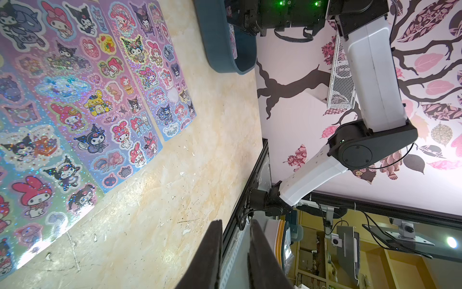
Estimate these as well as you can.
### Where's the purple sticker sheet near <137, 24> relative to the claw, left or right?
Left.

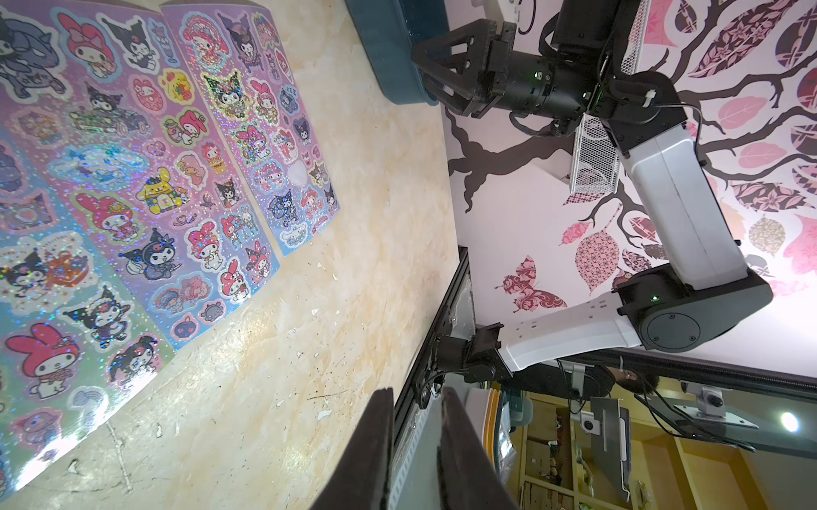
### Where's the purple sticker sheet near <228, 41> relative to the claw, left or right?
Left.

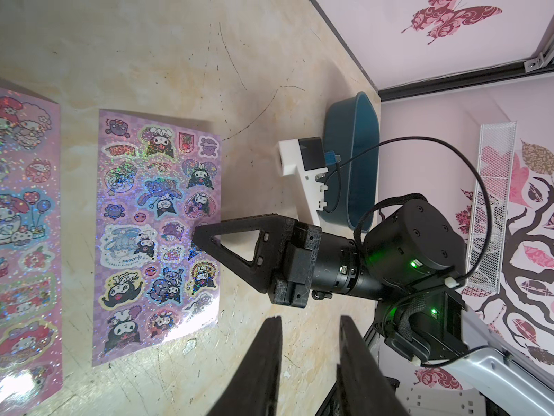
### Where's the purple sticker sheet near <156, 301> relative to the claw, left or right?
Left.

